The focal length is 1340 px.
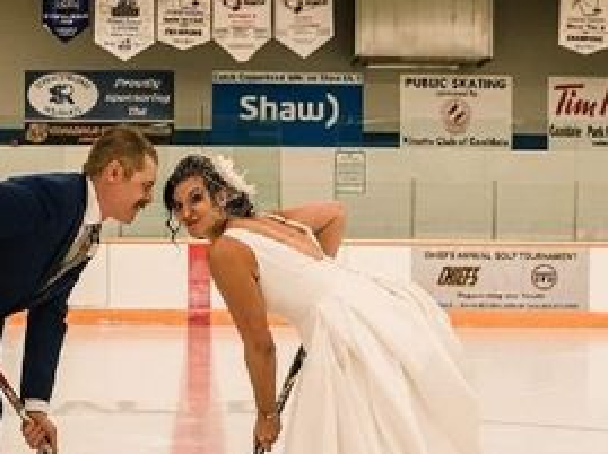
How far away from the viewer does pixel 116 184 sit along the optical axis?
3.26m

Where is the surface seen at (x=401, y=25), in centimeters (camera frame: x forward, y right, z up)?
(1901, 135, 281)

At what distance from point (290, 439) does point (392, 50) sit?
16043mm

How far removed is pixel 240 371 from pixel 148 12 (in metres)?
8.70

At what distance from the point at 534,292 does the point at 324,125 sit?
5359mm

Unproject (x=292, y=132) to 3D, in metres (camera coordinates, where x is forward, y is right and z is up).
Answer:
(20.01, -0.18, 1.41)

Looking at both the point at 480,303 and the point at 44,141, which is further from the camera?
the point at 44,141

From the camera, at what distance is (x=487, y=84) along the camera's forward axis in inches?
804

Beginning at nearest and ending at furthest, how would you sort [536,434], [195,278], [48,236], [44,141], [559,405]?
[48,236], [536,434], [559,405], [195,278], [44,141]

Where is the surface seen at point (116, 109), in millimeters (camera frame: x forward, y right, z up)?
(19755, -2777, 1738)

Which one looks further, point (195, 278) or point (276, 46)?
point (276, 46)

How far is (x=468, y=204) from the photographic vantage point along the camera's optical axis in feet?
51.6

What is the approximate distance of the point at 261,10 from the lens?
17.8m

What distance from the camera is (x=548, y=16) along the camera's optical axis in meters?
20.8

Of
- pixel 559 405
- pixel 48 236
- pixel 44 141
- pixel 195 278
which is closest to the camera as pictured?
pixel 48 236

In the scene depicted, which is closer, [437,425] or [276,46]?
[437,425]

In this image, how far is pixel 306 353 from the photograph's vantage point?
10.9ft

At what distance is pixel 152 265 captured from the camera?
1542cm

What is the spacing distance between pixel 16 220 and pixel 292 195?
12.3 m

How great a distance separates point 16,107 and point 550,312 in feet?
28.6

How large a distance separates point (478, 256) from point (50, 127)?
712 cm

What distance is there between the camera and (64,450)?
6215mm

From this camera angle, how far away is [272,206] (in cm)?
1501
